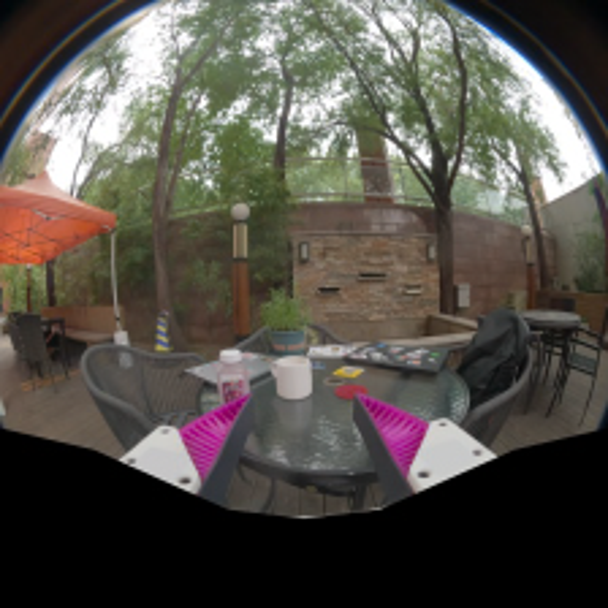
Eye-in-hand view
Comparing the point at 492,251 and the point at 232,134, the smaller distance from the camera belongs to the point at 232,134.
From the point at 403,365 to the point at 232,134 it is 3.88m.
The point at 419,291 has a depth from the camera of 3.83m.
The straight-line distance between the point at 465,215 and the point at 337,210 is 2.51m.
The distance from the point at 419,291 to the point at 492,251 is 2.03m.
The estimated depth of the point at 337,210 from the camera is 3.54m.
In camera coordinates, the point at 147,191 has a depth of 2.71m.
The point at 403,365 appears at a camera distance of 0.71m.
